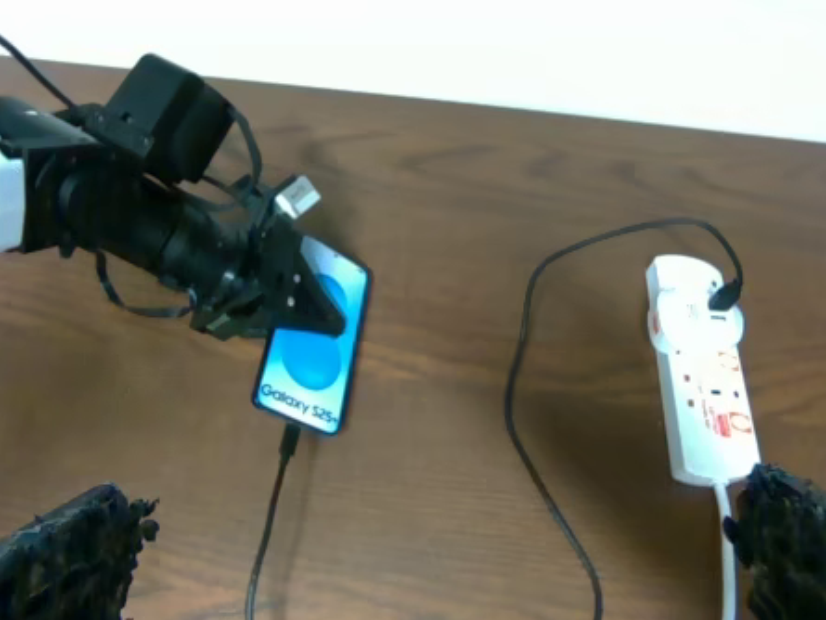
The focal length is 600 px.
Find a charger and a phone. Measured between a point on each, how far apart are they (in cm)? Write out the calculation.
Charger: at (693, 322), depth ≈ 48.5 cm
Phone: at (309, 359), depth ≈ 46.9 cm
Difference across the image ≈ 30.8 cm
Depth difference = 48.5 - 46.9 = 1.6 cm
Distance = sqrt(difference across the image^2 + depth difference^2) = sqrt(30.8^2 + 1.6^2) = 30.8 cm
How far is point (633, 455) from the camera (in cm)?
48.2
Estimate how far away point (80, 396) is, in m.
0.50
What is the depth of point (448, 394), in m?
0.51
